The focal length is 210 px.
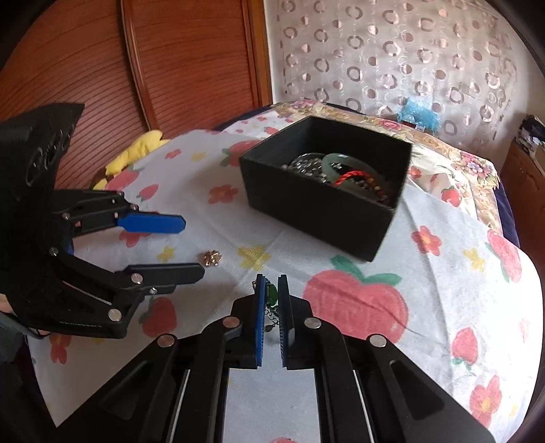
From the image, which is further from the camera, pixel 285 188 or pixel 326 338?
pixel 285 188

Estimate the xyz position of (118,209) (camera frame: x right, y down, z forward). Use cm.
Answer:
(-12.4, -1.6, 13.6)

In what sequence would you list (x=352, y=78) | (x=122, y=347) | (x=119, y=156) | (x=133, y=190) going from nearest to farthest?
(x=122, y=347) → (x=133, y=190) → (x=119, y=156) → (x=352, y=78)

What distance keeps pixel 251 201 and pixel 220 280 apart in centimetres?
8.0

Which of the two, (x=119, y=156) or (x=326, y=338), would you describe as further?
(x=119, y=156)

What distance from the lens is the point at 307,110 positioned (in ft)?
3.60

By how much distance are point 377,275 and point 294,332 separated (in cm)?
9.7

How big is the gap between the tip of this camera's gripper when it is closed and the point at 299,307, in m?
0.04

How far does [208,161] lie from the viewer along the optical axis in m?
0.28

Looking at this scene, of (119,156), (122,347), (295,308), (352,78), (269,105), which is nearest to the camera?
(295,308)

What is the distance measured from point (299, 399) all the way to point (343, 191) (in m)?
0.13

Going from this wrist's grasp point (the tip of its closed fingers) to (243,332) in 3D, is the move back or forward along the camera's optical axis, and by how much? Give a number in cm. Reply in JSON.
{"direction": "back", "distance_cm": 5.2}

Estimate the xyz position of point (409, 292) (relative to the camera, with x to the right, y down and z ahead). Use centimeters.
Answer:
(10.4, 4.8, 12.9)

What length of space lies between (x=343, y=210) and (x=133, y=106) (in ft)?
2.98

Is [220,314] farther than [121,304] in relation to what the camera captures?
Yes

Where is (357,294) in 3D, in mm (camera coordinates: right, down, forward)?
(61, 46, 135)

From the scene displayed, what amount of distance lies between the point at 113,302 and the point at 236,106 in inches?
48.17

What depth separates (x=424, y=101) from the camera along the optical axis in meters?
1.17

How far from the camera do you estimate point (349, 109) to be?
117.8 centimetres

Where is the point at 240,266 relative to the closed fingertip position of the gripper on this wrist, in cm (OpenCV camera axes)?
(-2.6, -0.8, 3.2)

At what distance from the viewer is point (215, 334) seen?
70 millimetres

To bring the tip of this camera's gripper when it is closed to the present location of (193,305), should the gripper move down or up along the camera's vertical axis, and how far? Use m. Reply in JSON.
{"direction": "down", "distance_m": 0.020}

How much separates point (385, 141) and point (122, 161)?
0.63 metres

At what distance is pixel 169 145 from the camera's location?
35.0cm

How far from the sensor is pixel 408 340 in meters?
0.11

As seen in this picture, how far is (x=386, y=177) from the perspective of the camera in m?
0.20

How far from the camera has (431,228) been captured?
0.542 ft
